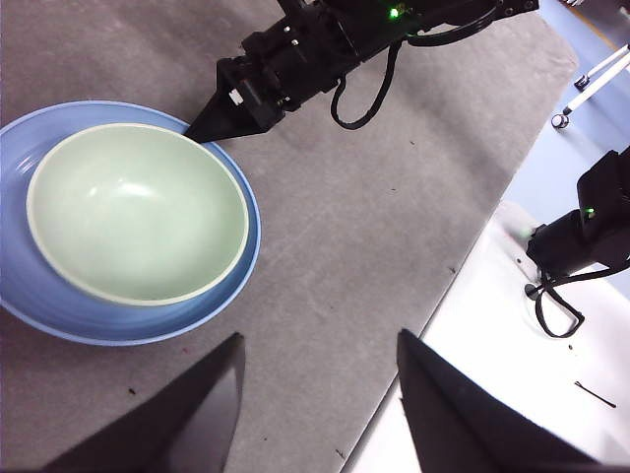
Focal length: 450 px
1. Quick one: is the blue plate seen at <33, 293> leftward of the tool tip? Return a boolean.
true
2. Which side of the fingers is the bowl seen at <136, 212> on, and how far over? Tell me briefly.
Close to 0.143 m to the left.
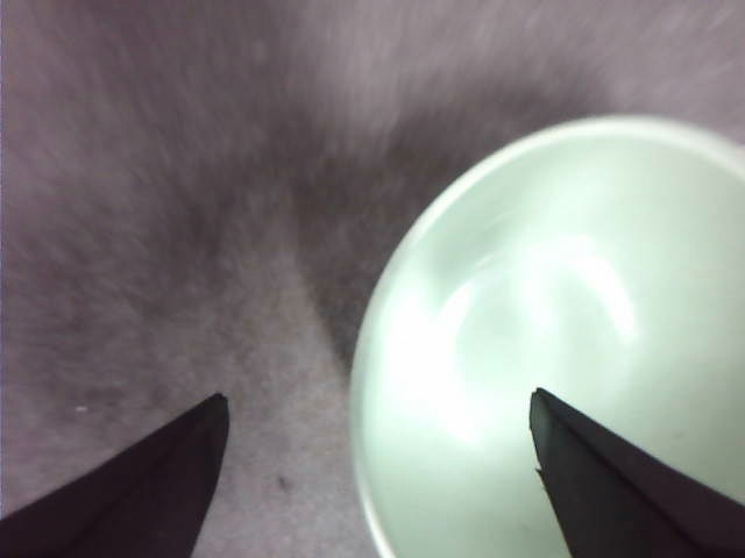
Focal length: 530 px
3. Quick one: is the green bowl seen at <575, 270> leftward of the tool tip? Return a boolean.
false
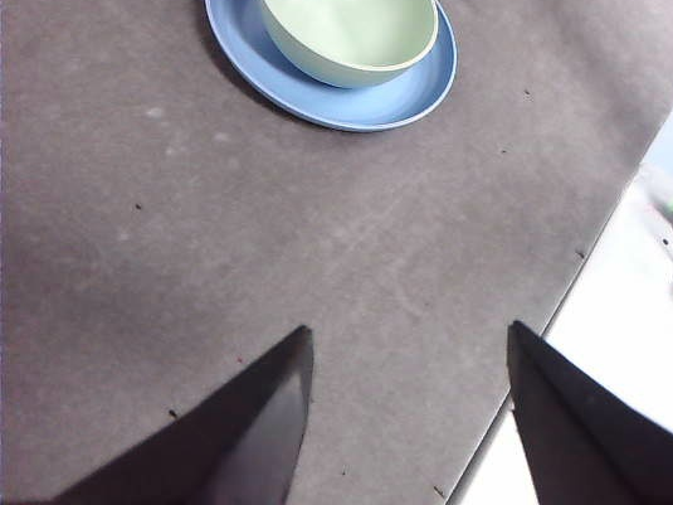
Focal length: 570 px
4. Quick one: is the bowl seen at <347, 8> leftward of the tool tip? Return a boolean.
true
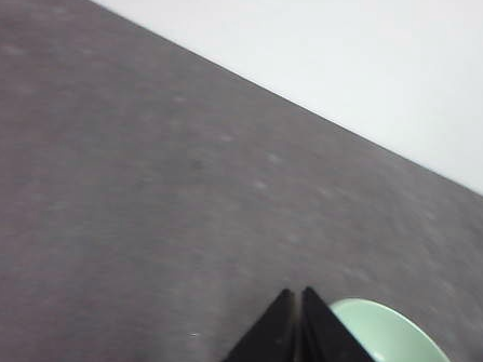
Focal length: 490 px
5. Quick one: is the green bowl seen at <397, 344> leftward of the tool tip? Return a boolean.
false
